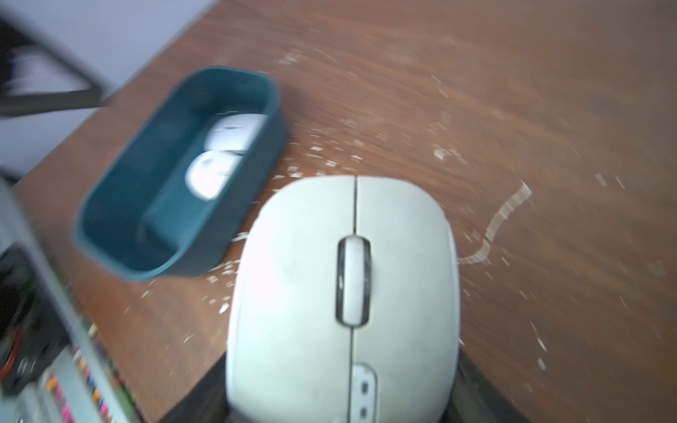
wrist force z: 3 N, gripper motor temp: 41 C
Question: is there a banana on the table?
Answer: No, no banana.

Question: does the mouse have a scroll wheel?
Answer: Yes, there's a scroll wheel between its two buttons.

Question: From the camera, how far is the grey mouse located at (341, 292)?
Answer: 0.054 m.

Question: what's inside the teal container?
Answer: Rounded white objects are in the teal container.

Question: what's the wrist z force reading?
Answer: 3 N

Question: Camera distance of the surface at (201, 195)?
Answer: 0.275 m.

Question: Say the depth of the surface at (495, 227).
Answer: 0.229 m.

